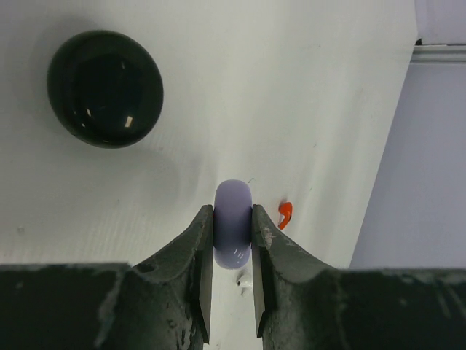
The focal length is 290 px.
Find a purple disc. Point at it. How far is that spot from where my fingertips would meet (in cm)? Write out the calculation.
Where the fingertips would meet: pixel (233, 211), depth: about 14.9 cm
Purple disc: pixel (234, 198), depth: about 14.4 cm
Ahead = object depth - fingertip depth = 14.4 - 14.9 = -0.5 cm
Right of the fingertips: about 0.1 cm
Down from the fingertips: about -0.7 cm
Total distance = sqrt(ahead^2 + right^2 + down^2) = sqrt((-0.5)^2 + 0.1^2 + (-0.7)^2) = 0.9 cm
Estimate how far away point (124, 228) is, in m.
0.158
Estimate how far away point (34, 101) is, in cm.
11.1
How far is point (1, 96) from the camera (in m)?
0.103
